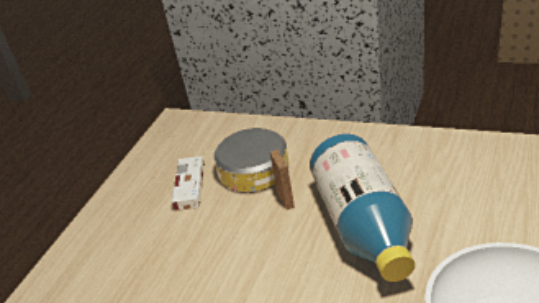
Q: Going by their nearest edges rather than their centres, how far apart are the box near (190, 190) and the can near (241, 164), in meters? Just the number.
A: 0.02
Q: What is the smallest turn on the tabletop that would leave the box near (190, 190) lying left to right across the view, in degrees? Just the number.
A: 89
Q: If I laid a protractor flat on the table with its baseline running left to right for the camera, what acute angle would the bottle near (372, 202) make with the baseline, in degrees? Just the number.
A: 78
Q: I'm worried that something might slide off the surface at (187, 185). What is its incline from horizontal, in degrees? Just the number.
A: 0
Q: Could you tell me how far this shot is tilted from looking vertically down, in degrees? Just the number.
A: 54
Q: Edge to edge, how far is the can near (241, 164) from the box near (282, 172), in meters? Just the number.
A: 0.01
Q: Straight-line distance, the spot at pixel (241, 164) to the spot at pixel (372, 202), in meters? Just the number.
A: 0.18
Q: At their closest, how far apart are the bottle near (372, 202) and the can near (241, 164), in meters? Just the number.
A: 0.04
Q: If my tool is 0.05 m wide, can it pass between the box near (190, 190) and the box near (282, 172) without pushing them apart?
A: Yep
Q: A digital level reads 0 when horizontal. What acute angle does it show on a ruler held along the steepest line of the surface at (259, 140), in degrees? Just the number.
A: 0
